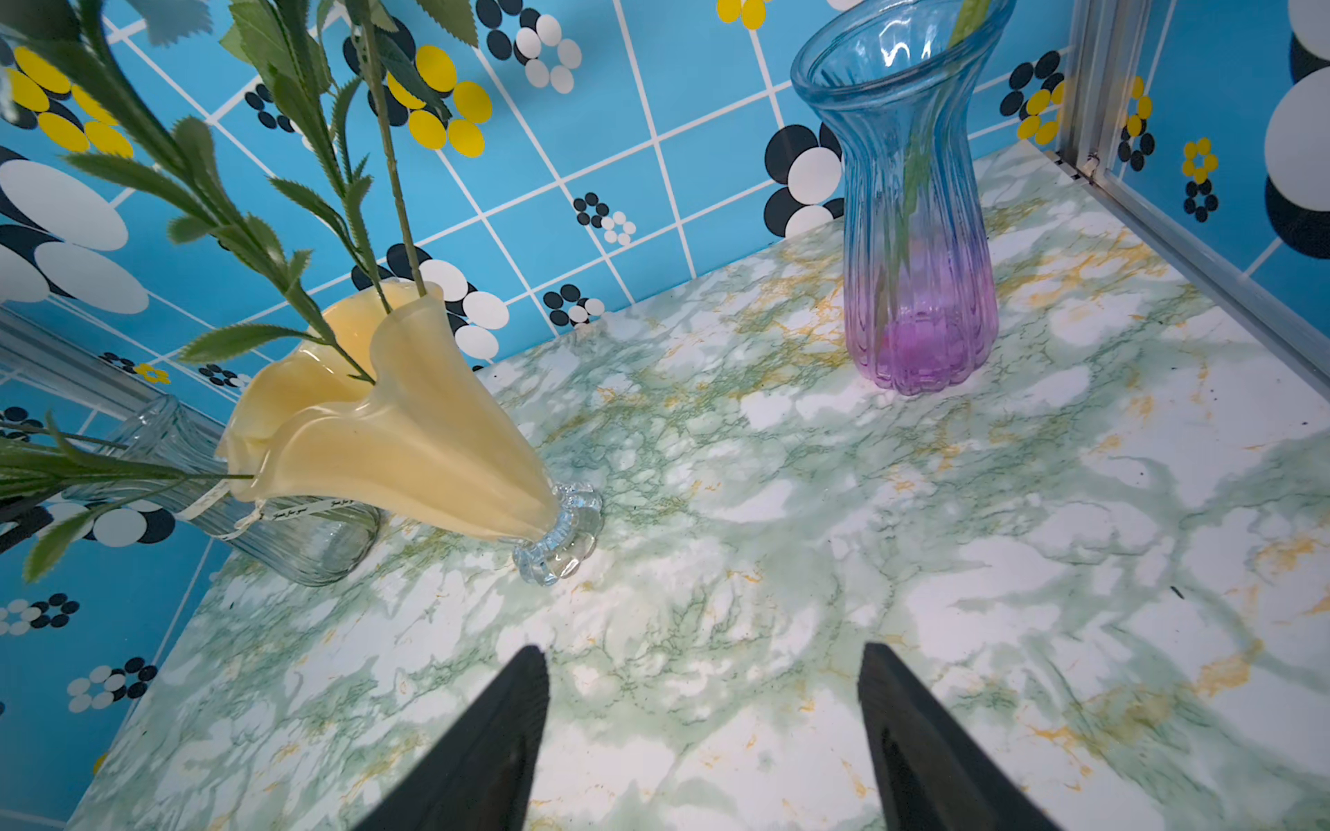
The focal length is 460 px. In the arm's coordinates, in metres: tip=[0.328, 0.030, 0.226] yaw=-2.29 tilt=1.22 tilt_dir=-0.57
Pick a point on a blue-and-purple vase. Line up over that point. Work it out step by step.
Blue-and-purple vase: at (922, 287)
Where the gripper would land: (848, 783)
Offset right in the picture ≈ 0.108 m
Offset up in the picture ≈ 0.234 m
Picture right, in the arm's axes = (cos(yaw), sin(yaw)) = (cos(-2.29), sin(-2.29)) = (-0.659, -0.752)
Picture up, in the arm's axes = (-sin(yaw), cos(yaw)) = (0.752, -0.659)
Move = offset right · picture right + offset up · picture up = 0.108 · (-0.659, -0.752) + 0.234 · (0.752, -0.659) = (0.105, -0.235) m
New position = tip + move = (0.328, 0.030) + (0.105, -0.235) = (0.433, -0.205) m
Distance to move = √(0.105² + (-0.235)²) = 0.257 m
Already lined up (within 0.02 m)? 0.257 ≥ 0.02, so no
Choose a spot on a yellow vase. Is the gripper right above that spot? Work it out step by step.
Yellow vase: at (404, 445)
Where the gripper would land: (848, 783)
Offset right in the picture ≈ -0.190 m
Offset up in the picture ≈ 0.130 m
Picture right, in the arm's axes = (cos(yaw), sin(yaw)) = (cos(-2.29), sin(-2.29)) = (-0.659, -0.752)
Picture up, in the arm's axes = (-sin(yaw), cos(yaw)) = (0.752, -0.659)
Move = offset right · picture right + offset up · picture up = -0.190 · (-0.659, -0.752) + 0.130 · (0.752, -0.659) = (0.223, 0.057) m
New position = tip + move = (0.328, 0.030) + (0.223, 0.057) = (0.551, 0.087) m
Distance to move = √(0.223² + 0.057²) = 0.230 m
Lined up (within 0.02 m)? 0.230 ≥ 0.02, so no
